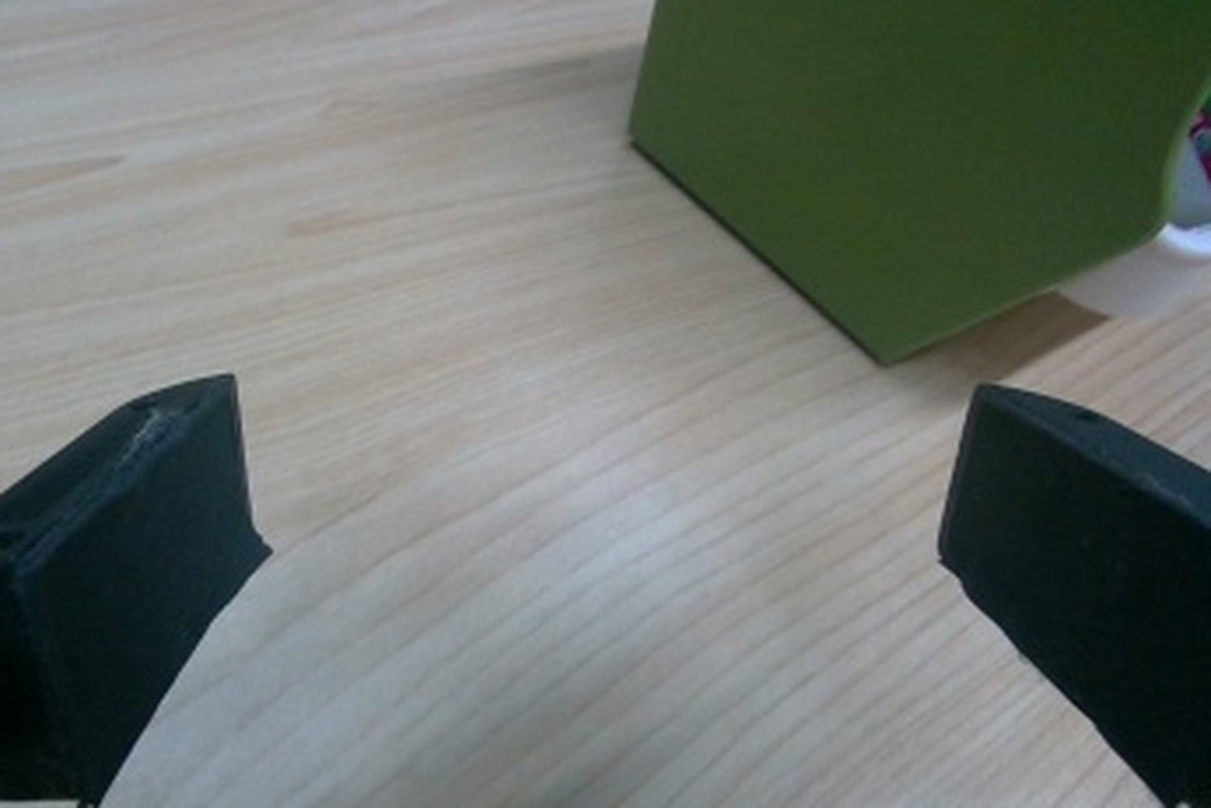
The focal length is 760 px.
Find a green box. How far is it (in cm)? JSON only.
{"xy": [918, 120], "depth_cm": 17.2}
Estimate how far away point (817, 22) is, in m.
0.18
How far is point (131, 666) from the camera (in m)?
0.07
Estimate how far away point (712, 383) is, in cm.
19.3
